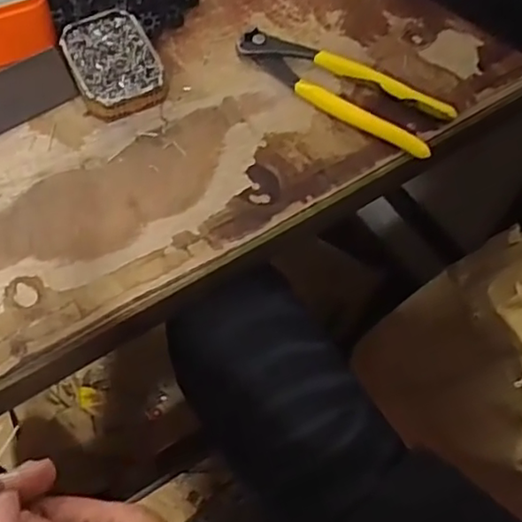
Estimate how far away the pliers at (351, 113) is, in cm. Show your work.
Edges: (237, 51), (427, 145)
Real size parallel to the image plane ≈ 15.6 cm
Size in the image = √((427 - 237)² + (145 - 51)²) = 212 px
Focal length ≈ 640 px
Depth = focal length × real size / size in the image = 640 × 15.6 / 212 = 47.1 cm
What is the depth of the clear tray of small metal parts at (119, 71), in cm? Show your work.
Edges: (93, 14), (135, 112)
Real size parallel to the image plane ≈ 8.0 cm
Size in the image = √((135 - 93)² + (112 - 14)²) = 107 px
Depth = focal length × real size / size in the image = 640 × 8.0 / 107 = 47.9 cm
